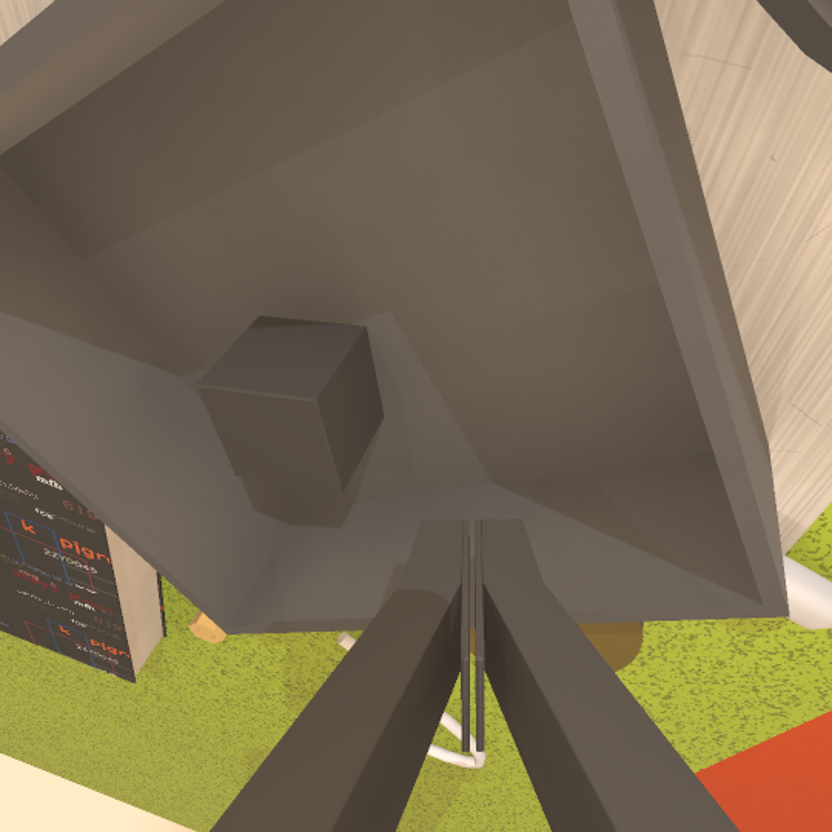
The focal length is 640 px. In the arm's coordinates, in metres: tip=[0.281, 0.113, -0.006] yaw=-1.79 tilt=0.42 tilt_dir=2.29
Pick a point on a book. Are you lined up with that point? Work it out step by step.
Book: pixel (33, 547)
Where the gripper would land: (524, 390)
Error right in the picture ≈ -0.188 m
Error up in the picture ≈ -0.100 m
Picture right, in the arm's axes = (cos(yaw), sin(yaw)) = (cos(-1.79), sin(-1.79)) = (-0.217, -0.976)
Picture up, in the arm's axes = (-sin(yaw), cos(yaw)) = (0.976, -0.217)
Move = error right × picture right + error up × picture up = -0.188 × (-0.217, -0.976) + (-0.100) × (0.976, -0.217) = (-0.057, 0.205) m
Goal = tip + move = (0.281, 0.113) + (-0.057, 0.205) = (0.224, 0.318) m
Distance to move = √((-0.057)² + 0.205²) = 0.213 m
Lined up (within 0.02 m)? 0.213 ≥ 0.02, so no
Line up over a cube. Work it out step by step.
Cube: pixel (295, 401)
Where the gripper would land: (524, 390)
Error right in the picture ≈ -0.048 m
Error up in the picture ≈ 0.012 m
Picture right, in the arm's axes = (cos(yaw), sin(yaw)) = (cos(-1.79), sin(-1.79)) = (-0.217, -0.976)
Picture up, in the arm's axes = (-sin(yaw), cos(yaw)) = (0.976, -0.217)
Move = error right × picture right + error up × picture up = -0.048 × (-0.217, -0.976) + 0.012 × (0.976, -0.217) = (0.022, 0.044) m
Goal = tip + move = (0.281, 0.113) + (0.022, 0.044) = (0.303, 0.157) m
Distance to move = √(0.022² + 0.044²) = 0.049 m
Lined up to begin with (within 0.02 m)? 0.049 ≥ 0.02, so no
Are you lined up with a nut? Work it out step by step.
Nut: pixel (205, 629)
Where the gripper would land: (524, 390)
Error right in the picture ≈ -0.152 m
Error up in the picture ≈ -0.186 m
Picture right, in the arm's axes = (cos(yaw), sin(yaw)) = (cos(-1.79), sin(-1.79)) = (-0.217, -0.976)
Picture up, in the arm's axes = (-sin(yaw), cos(yaw)) = (0.976, -0.217)
Move = error right × picture right + error up × picture up = -0.152 × (-0.217, -0.976) + (-0.186) × (0.976, -0.217) = (-0.149, 0.189) m
Goal = tip + move = (0.281, 0.113) + (-0.149, 0.189) = (0.132, 0.302) m
Distance to move = √((-0.149)² + 0.189²) = 0.241 m
Lined up (within 0.02 m)? 0.241 ≥ 0.02, so no
